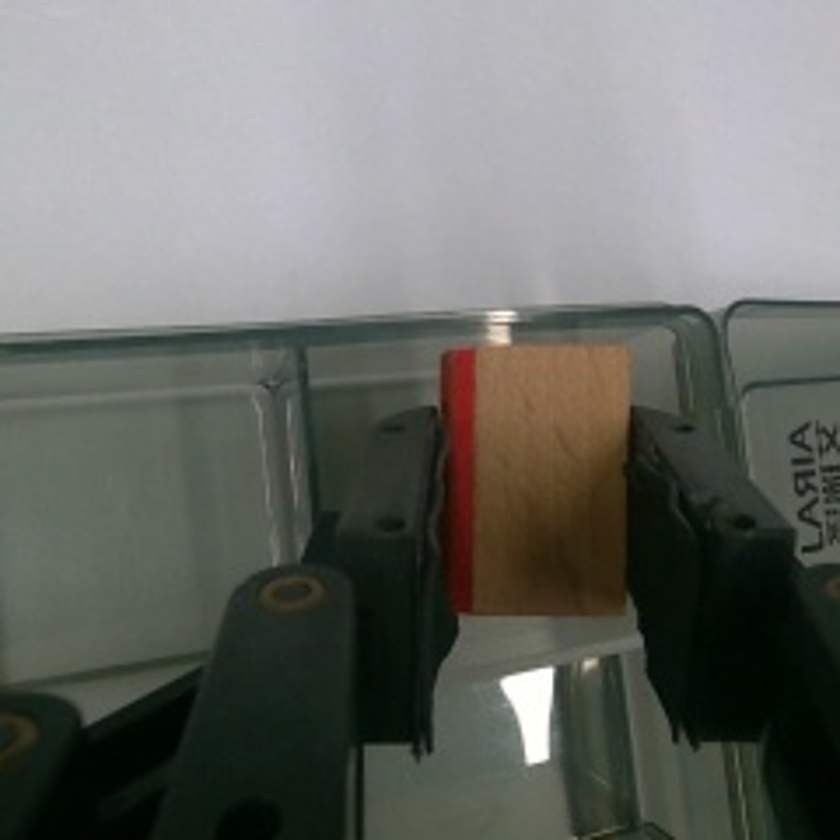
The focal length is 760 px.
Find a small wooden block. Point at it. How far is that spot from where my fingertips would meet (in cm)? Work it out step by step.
Where the fingertips would meet: pixel (524, 464), depth: about 11.2 cm
Small wooden block: pixel (533, 397), depth: about 8.4 cm
Forward = object depth - fingertip depth = 8.4 - 11.2 = -2.8 cm
Right of the fingertips: about -0.1 cm
Down from the fingertips: about -0.9 cm
Distance = sqrt(forward^2 + right^2 + down^2) = sqrt((-2.8)^2 + (-0.1)^2 + (-0.9)^2) = 2.9 cm
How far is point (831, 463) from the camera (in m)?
0.159
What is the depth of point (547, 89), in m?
0.162
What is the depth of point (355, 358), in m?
0.143
